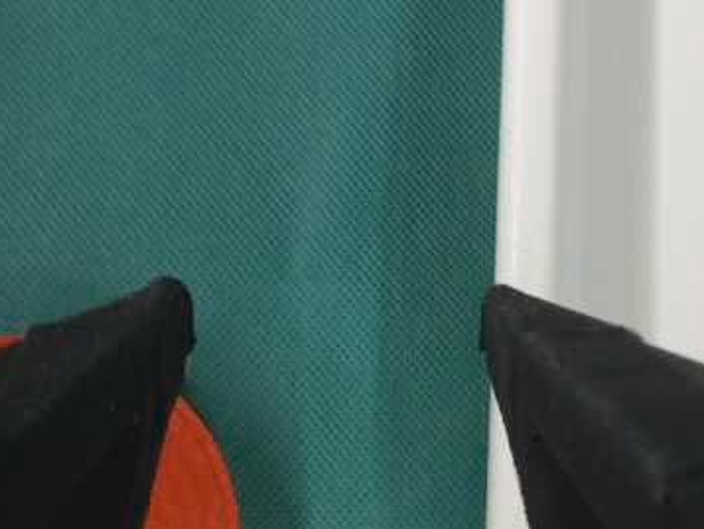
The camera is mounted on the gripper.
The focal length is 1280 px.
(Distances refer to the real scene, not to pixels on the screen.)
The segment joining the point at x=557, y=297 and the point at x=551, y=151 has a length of 25mm.
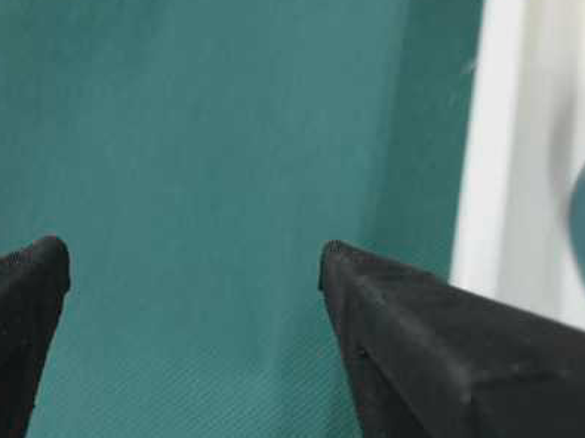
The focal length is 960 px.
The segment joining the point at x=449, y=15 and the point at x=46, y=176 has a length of 122mm.
